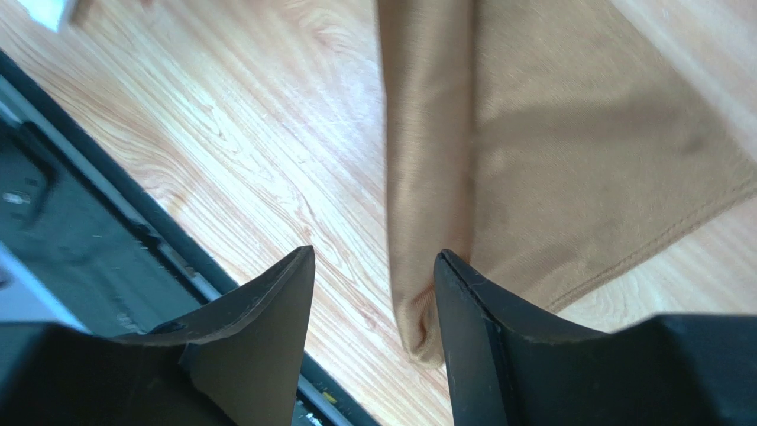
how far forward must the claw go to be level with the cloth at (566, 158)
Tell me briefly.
Still 6.5 centimetres.
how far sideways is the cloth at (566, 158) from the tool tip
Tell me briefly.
Best guess: 10.0 centimetres to the right.
